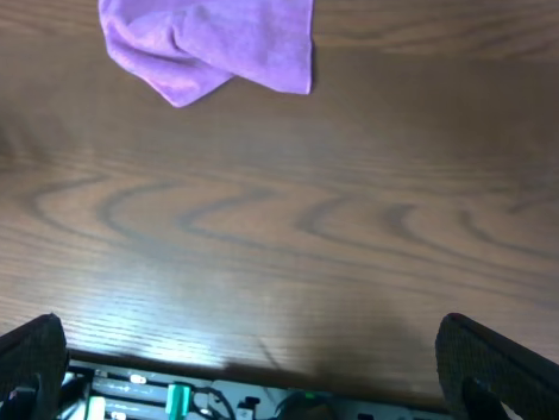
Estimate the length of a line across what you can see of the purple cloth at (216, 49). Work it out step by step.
Actual size ≈ 24.1 cm
Opposite edges: (107, 49), (311, 49)
Size in pixels = 311 − 107 = 204 px
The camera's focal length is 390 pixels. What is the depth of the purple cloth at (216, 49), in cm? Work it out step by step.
Distance from the camera = focal length × actual size / size in pixels = 390 × 24.1 / 204 = 46.1 cm
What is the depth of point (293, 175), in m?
0.438
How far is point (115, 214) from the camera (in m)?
0.450
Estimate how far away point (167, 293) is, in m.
0.431
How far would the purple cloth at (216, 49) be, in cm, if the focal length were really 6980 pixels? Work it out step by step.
Distance from the camera = focal length × actual size / size in pixels = 6980 × 24.1 / 204 = 824.6 cm
